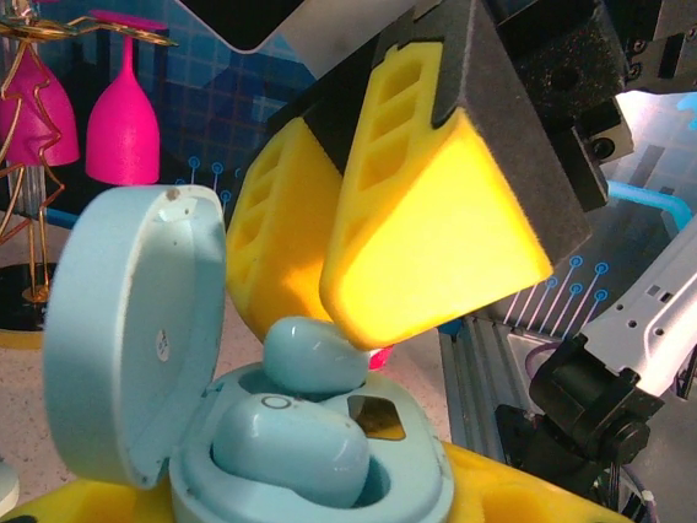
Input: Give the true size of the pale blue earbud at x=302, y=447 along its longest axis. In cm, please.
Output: 1.9 cm
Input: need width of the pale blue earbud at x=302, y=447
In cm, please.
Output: 1.0 cm
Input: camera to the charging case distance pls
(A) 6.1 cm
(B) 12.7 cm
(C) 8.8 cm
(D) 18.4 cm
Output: A
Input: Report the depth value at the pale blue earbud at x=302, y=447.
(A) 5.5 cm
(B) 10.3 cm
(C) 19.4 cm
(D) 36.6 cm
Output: A
